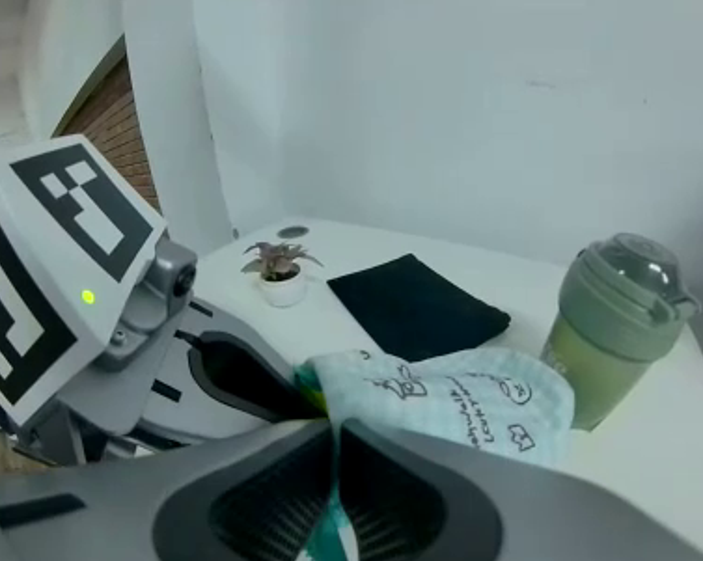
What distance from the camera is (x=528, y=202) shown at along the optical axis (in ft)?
1.490

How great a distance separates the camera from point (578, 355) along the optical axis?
0.157 m

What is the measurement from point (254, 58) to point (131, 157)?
1.100m

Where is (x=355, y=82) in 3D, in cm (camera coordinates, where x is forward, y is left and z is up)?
(50.4, -1.0, 40.2)

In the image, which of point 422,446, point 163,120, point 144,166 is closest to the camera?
point 422,446

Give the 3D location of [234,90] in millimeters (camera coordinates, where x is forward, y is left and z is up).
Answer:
(516, 253, 415)

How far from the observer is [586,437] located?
0.587 ft

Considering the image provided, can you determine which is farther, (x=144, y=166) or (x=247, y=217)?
(x=144, y=166)

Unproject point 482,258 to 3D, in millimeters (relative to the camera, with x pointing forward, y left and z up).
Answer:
(448, -219, 38)

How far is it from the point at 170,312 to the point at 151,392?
0.043 metres

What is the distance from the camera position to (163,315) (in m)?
0.106

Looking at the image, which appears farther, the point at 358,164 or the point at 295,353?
the point at 358,164

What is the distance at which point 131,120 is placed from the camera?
1014mm

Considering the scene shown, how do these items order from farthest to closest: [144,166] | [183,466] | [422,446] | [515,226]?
[144,166] → [515,226] → [422,446] → [183,466]

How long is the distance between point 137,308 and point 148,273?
0.018 meters

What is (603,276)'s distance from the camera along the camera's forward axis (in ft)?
0.454

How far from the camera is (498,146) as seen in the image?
1.435 feet

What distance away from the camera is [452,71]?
41.2 cm

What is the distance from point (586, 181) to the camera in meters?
0.384

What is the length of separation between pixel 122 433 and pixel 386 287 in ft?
1.083

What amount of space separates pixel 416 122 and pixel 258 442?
0.561m

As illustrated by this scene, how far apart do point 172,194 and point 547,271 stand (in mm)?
924

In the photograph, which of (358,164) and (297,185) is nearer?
(358,164)
